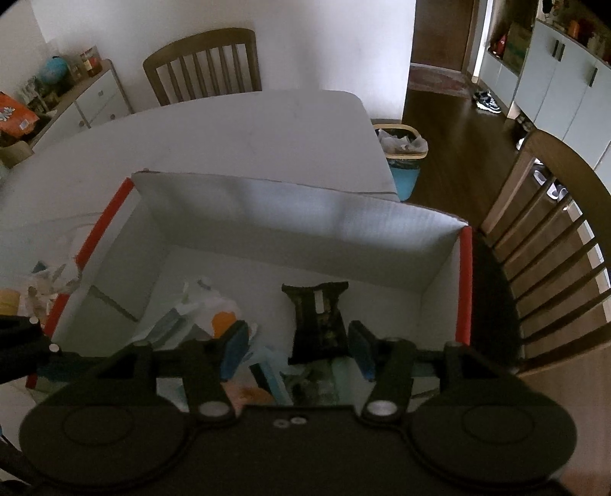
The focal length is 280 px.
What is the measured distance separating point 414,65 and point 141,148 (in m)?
2.778

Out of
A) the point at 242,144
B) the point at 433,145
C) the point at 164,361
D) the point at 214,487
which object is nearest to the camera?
the point at 214,487

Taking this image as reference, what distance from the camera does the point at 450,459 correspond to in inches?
1.33

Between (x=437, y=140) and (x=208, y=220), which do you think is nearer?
(x=208, y=220)

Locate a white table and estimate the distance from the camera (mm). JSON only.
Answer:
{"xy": [229, 134], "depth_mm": 416}

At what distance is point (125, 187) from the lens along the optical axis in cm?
21.8

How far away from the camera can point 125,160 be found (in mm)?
422

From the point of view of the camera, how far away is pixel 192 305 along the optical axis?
0.699 feet

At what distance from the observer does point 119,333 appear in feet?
0.777

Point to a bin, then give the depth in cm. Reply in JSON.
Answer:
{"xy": [401, 145], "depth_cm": 106.7}

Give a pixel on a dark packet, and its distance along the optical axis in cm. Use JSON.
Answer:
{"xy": [319, 321], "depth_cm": 21.8}

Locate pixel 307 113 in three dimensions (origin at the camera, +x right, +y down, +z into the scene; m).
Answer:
(0.015, -0.248, 0.428)

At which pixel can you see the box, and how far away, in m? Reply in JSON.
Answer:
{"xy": [306, 221], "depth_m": 0.215}

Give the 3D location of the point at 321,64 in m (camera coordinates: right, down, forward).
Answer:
(0.095, -0.814, 0.967)

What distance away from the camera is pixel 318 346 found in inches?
8.22

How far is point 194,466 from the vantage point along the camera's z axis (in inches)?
1.41

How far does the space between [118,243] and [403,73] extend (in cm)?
123.8

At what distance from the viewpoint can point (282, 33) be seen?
0.843 metres

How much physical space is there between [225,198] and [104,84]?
4.125 ft

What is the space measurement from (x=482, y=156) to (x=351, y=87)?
1059 millimetres

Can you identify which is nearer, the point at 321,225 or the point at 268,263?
the point at 321,225
